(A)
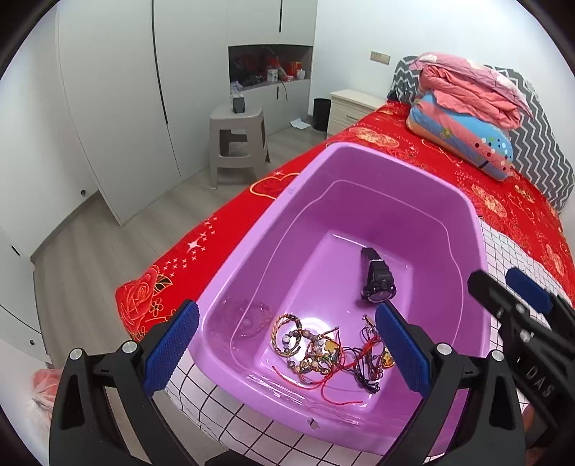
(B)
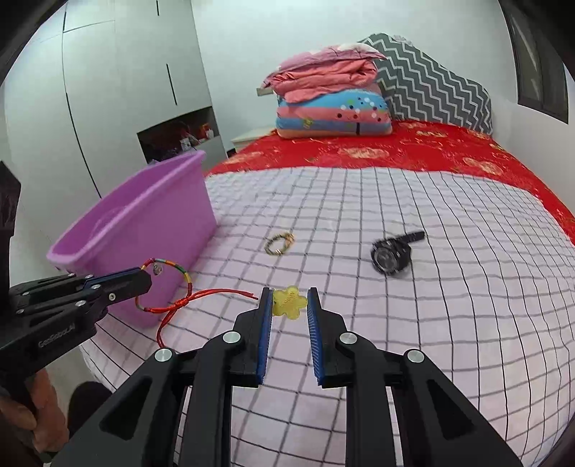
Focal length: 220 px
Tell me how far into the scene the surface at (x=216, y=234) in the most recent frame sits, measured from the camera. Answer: about 48.7 centimetres
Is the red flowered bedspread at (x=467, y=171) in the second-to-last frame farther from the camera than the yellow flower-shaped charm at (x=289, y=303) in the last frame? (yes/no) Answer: yes
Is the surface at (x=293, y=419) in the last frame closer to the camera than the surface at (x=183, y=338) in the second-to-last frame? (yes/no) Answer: no
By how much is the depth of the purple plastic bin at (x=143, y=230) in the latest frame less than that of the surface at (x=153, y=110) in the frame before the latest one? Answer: 61.2 centimetres
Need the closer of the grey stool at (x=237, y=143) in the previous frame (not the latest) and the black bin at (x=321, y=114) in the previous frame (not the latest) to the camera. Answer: the grey stool
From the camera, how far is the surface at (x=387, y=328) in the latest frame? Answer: about 25.2 centimetres
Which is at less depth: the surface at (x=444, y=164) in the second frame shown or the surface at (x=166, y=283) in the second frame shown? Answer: the surface at (x=166, y=283) in the second frame shown
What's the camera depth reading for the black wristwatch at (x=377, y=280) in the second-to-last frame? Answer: about 30.9 centimetres
